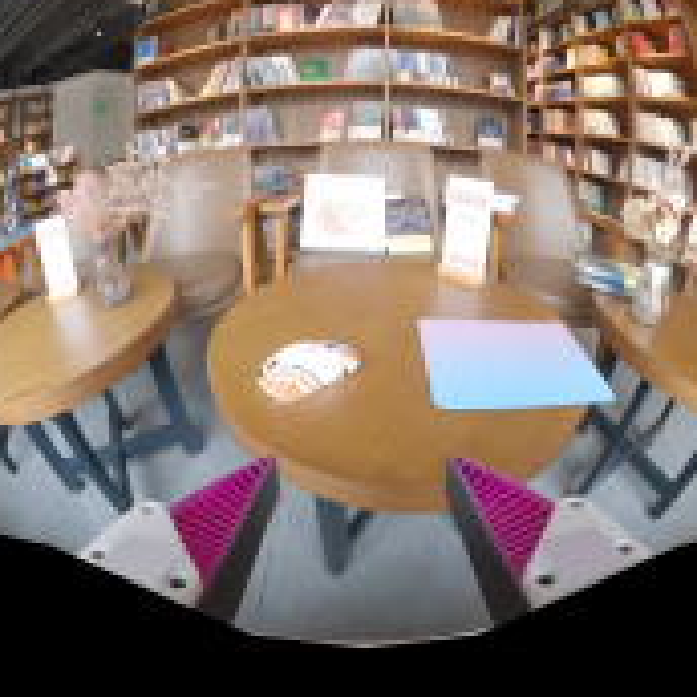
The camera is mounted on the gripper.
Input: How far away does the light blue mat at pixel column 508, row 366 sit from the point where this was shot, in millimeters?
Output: 445 millimeters.
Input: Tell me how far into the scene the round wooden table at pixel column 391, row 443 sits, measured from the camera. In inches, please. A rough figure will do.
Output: 14 inches.
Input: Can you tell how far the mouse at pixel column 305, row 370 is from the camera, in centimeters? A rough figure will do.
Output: 41 centimeters.
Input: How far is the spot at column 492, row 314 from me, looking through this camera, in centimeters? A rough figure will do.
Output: 58 centimeters.
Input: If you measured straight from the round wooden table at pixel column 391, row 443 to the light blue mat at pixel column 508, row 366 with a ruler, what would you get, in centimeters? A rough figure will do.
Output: 21 centimeters.
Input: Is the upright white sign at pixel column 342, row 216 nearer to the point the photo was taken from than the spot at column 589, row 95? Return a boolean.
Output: True
